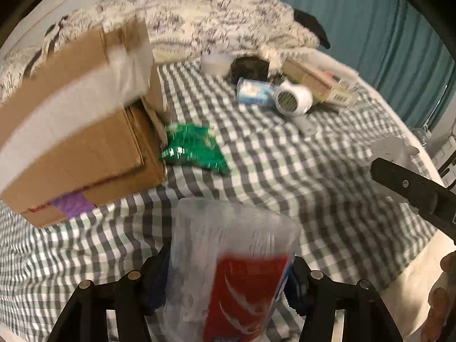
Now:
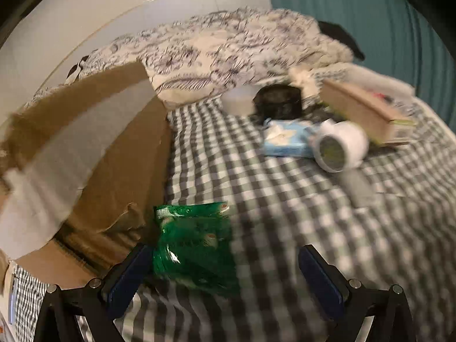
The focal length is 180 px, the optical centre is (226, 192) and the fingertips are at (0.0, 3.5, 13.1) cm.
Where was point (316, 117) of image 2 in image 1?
[277, 82]
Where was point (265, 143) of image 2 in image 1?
[238, 93]
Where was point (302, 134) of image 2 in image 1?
[266, 90]
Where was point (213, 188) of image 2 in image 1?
[200, 119]
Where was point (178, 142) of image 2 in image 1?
[163, 90]
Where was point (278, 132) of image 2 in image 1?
[249, 87]
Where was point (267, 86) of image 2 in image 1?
[239, 56]
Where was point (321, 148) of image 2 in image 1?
[279, 98]
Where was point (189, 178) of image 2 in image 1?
[178, 114]
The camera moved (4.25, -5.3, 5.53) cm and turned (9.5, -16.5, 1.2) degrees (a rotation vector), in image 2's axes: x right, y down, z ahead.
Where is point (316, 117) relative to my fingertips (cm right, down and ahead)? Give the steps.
Same point in image 1: (277, 82)
Lens distortion: too large to triangulate
Estimated depth ≈ 21.1 cm
Right of the camera ≈ 12.6 cm
Down from the camera ≈ -10.5 cm
Offset = (right, down, depth) - fingertips = (12.6, -10.5, 21.1) - (0.0, 3.5, 13.1) = (12.6, -14.0, 8.0) cm
Between the fingers? no
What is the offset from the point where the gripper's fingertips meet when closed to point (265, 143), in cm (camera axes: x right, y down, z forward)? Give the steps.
Same point in image 1: (238, 93)
Lens distortion: noticeable, but triangulation still works here
With the camera's turn undone = (238, 93) rotated by (-9.5, 16.5, -1.2) degrees = (288, 124)
Disparity in x = 288 - 265 = 23 px
Pixels from centre = 288 - 226 = 62 px
Depth = (focal length · move right - pixels from centre · move ahead) / disparity = (180 · 4.25 - 62 · 5.53) / 23 = (765 - 342.86) / 23 = 422.14 / 23 = 18.4 cm
Right of the camera ≈ 4.1 cm
Down from the camera ≈ -5.3 cm
Offset = (right, down, depth) - fingertips = (4.1, -5.3, 18.4) - (0.0, 3.5, 13.1) = (4.1, -8.8, 5.3) cm
Between the fingers? no
